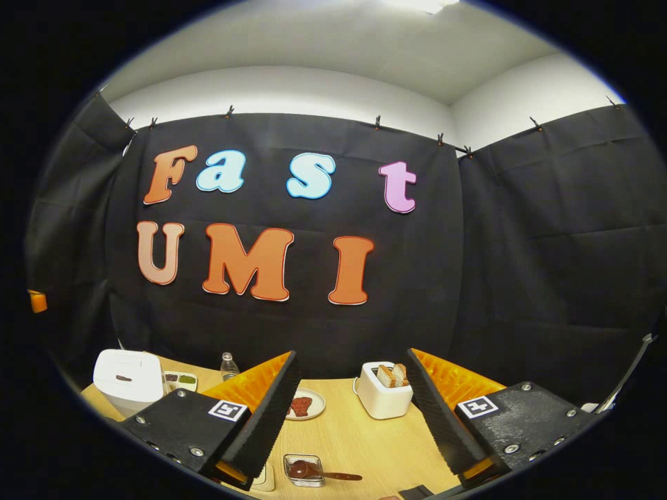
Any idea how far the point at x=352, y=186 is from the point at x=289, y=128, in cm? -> 43.7 centimetres
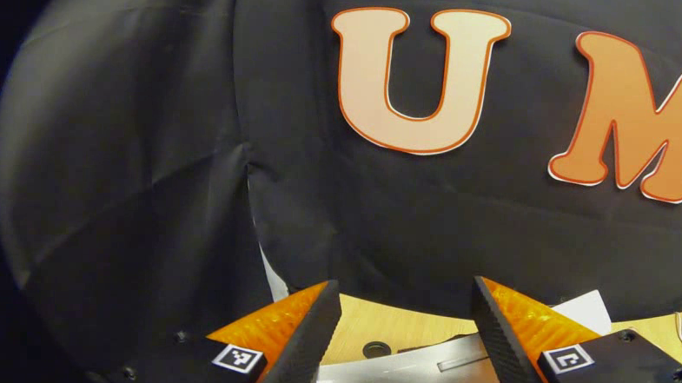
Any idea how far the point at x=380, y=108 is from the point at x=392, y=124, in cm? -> 3.6 centimetres
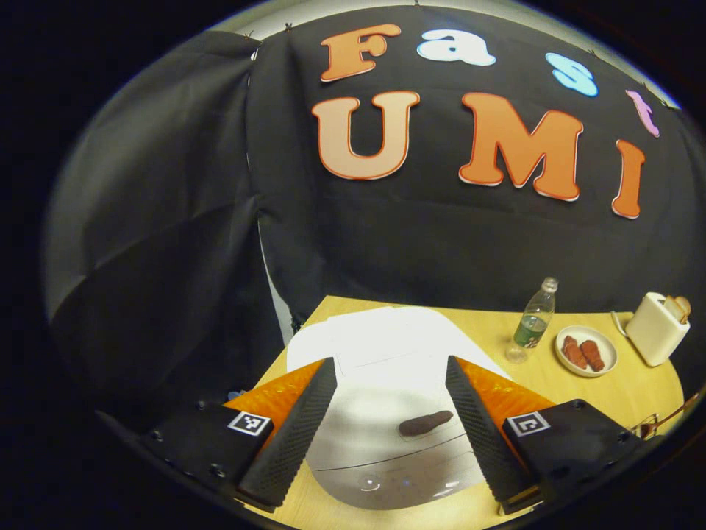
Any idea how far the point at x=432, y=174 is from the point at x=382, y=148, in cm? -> 14.4 centimetres
